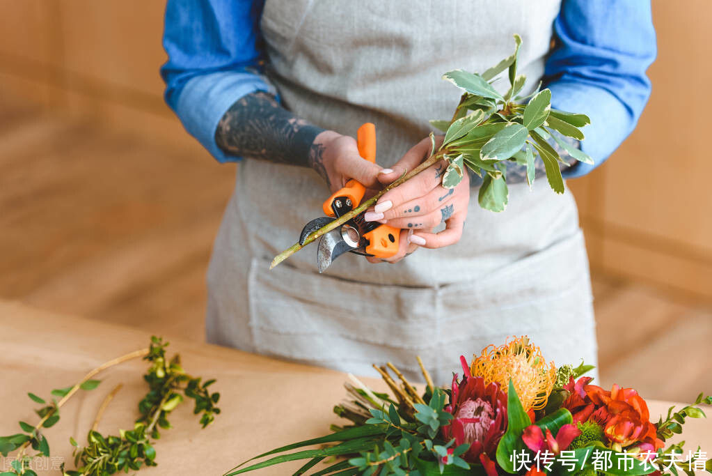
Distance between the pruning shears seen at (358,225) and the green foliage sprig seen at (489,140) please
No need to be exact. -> ~0.2 m.
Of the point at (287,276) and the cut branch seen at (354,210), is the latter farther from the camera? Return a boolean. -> False
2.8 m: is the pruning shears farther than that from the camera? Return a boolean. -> False
